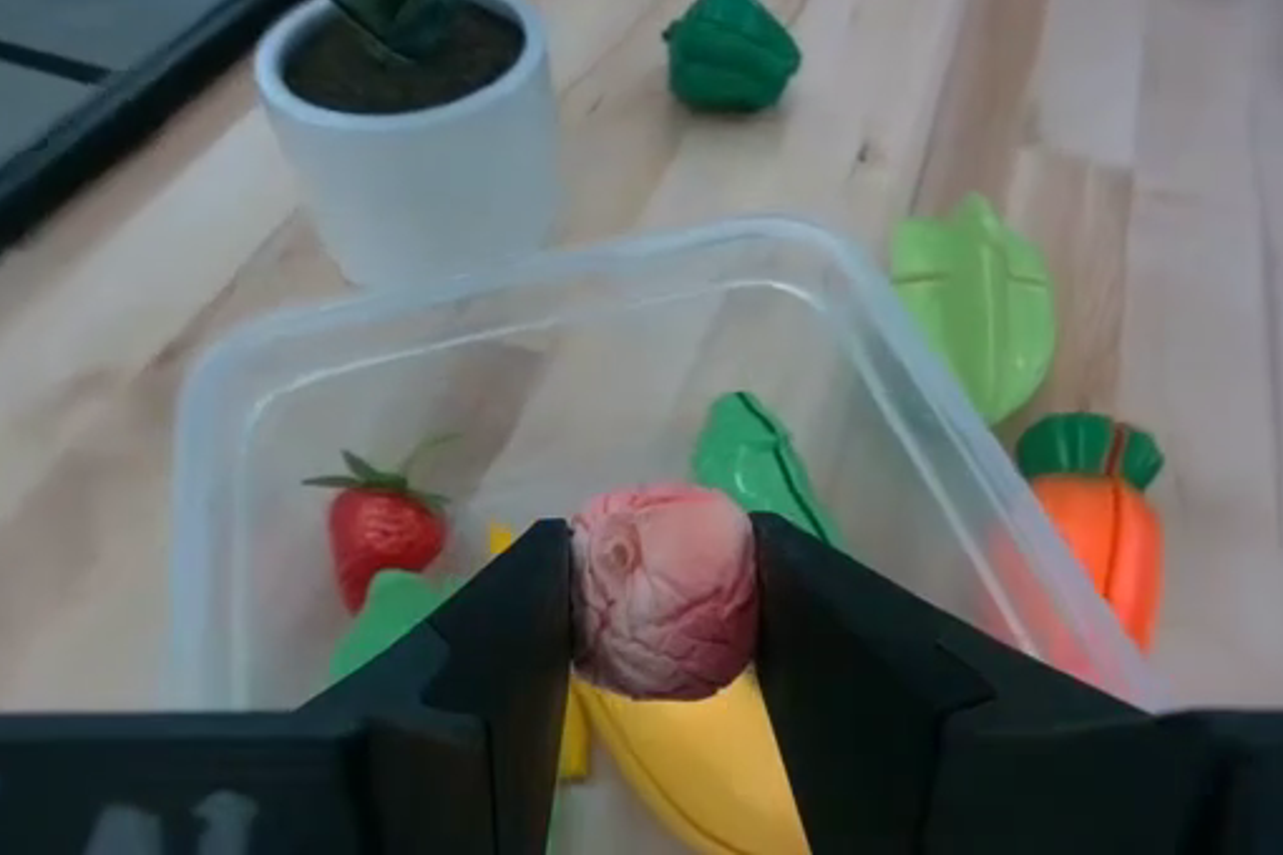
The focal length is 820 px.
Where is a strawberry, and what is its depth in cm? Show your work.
Pixel: (388, 526)
Endpoints: (331, 538), (443, 501)
Span in the image = √((443 - 331)² + (538 - 501)²) = 118 px
True span ≈ 3.0 cm
Distance from the camera = focal length · true span / span in the image = 820 · 3.0 / 118 = 20.8 cm
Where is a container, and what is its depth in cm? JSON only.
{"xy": [524, 386], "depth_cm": 27.0}
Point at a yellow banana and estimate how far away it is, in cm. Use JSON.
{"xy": [690, 745], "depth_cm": 16.6}
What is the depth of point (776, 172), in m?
0.332
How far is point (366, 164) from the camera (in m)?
0.245
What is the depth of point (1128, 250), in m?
0.297
